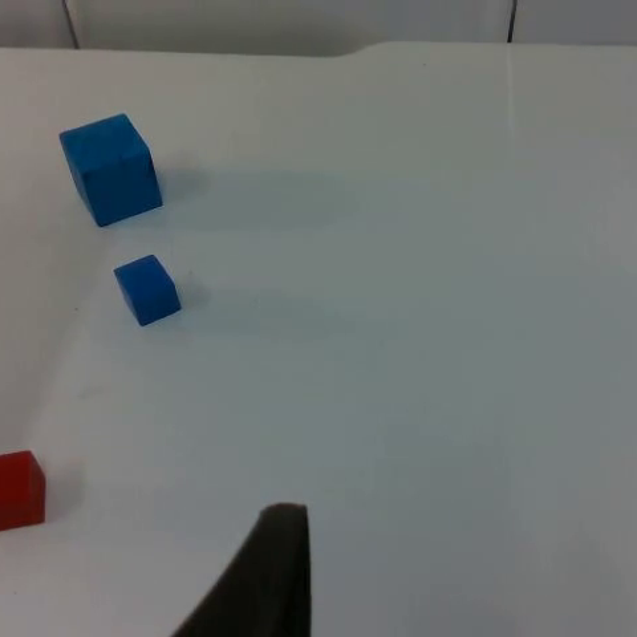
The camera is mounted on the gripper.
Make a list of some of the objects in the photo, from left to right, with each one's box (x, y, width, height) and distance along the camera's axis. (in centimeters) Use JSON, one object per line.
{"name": "blue cube", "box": [60, 114, 102, 113], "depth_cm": 54.1}
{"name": "blue cube", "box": [114, 255, 66, 71], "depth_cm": 50.5}

